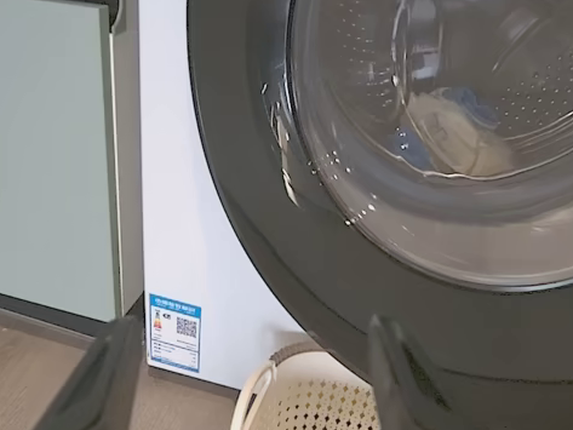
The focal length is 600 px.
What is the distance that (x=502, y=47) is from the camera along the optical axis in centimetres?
48.2

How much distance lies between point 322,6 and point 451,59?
11.4cm

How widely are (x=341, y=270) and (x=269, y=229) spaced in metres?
0.076

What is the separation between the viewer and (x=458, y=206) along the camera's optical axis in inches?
20.89

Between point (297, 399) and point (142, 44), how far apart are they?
1.326ft

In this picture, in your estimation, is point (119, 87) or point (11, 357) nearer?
point (119, 87)

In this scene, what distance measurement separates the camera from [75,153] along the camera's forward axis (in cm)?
61.6

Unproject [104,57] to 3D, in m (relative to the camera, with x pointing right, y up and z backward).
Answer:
(-0.171, 0.147, -0.555)

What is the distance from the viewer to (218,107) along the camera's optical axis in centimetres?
51.2

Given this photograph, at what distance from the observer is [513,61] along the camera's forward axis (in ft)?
1.587

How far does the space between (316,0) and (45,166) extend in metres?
0.342

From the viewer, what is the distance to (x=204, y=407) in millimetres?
739

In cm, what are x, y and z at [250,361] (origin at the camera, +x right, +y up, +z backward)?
(-4.4, -17.8, -70.3)

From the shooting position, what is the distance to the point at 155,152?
58.9 cm

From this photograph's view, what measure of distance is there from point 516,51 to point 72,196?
1.517 feet

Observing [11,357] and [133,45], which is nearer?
[133,45]

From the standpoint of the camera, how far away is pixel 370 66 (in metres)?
0.517

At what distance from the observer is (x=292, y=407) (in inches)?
25.82

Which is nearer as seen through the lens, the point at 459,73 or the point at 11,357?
the point at 459,73

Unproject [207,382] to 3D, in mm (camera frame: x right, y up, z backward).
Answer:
(-105, -224, -775)

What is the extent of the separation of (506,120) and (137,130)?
0.348 metres
